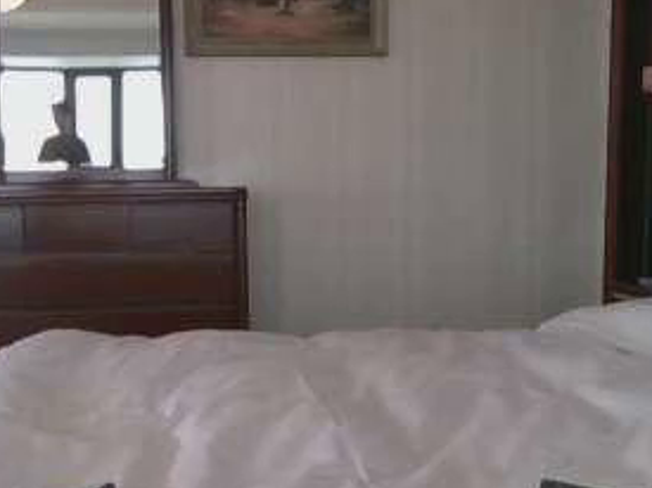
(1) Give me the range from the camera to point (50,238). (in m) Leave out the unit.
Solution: 3.152
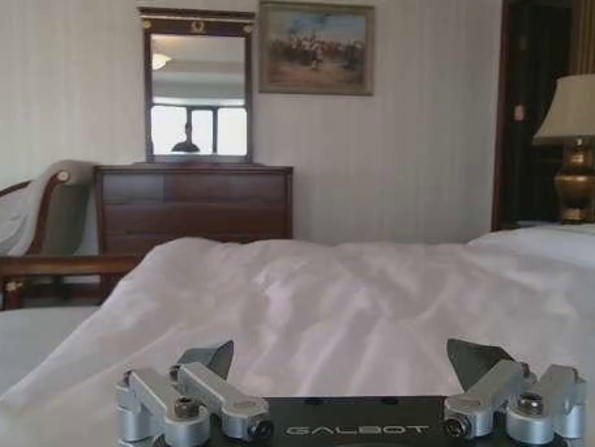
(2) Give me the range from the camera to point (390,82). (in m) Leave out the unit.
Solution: 3.685
